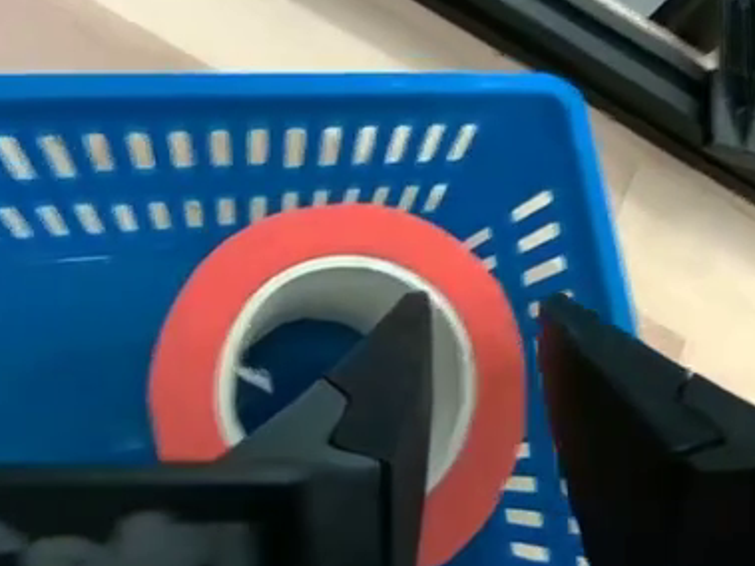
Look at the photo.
Prompt: How far ahead of your fingertips is the orange-red tape roll at (341, 232), counting only the way the gripper faces? Use a full sentence.
Response: In the pointing direction, the distance still to close between the jaws and the orange-red tape roll at (341, 232) is 1.2 centimeters.

Prompt: How far ahead of your fingertips is the blue basket at (22, 200), counting only the way the gripper faces? Use a full sentence.
Response: In the pointing direction, the distance still to close between the jaws and the blue basket at (22, 200) is 3.0 centimeters.

Prompt: What's the sideways correction so the jaws line up with the orange-red tape roll at (341, 232)? Use a full sentence.
Response: Relative to the jaws, the side-to-side position of the orange-red tape roll at (341, 232) is 2.8 centimeters to the left.

Prompt: distance left right from fingers to the blue basket at (22, 200)? Use a full sentence.
Response: Laterally, the blue basket at (22, 200) lies away from the gripper tips by 9.6 centimeters to the left.

Prompt: For the gripper to line up with the blue basket at (22, 200), what vertical move in the gripper's own frame is needed? Use a full sentence.
Response: In the tool frame, the up-or-down offset from the tool line to the blue basket at (22, 200) is 1.3 centimeters up.

